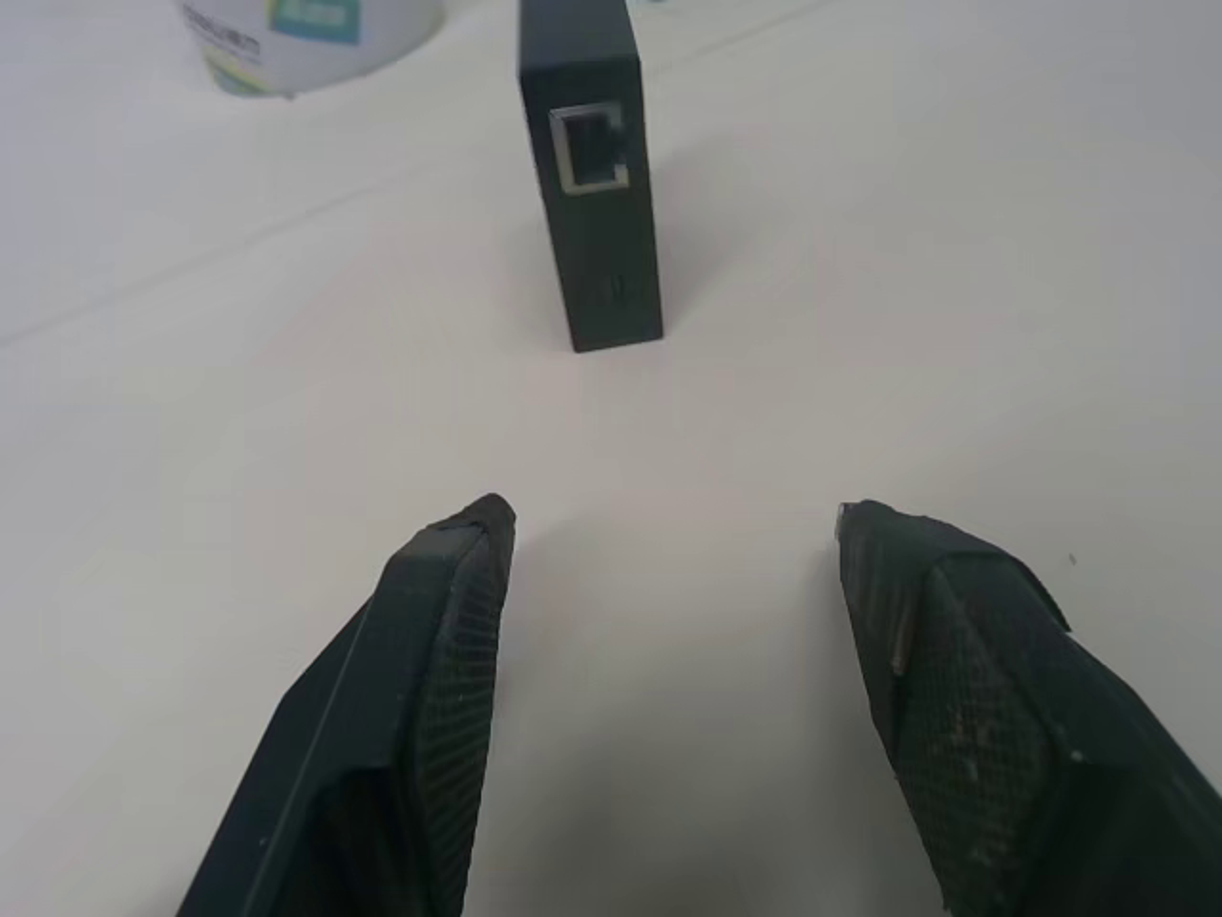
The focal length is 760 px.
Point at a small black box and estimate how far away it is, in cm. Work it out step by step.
Location: (579, 65)
Endpoints: (539, 177), (648, 167)
Apparent span = sqrt((648 - 539)^2 + (177 - 167)^2) = 109 px
Real span: about 1.9 cm
Depth = focal length * real span / apparent span = 760 * 1.9 / 109 = 13.2 cm
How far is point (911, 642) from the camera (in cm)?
7.6
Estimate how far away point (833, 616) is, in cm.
10.8
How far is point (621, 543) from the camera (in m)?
0.12
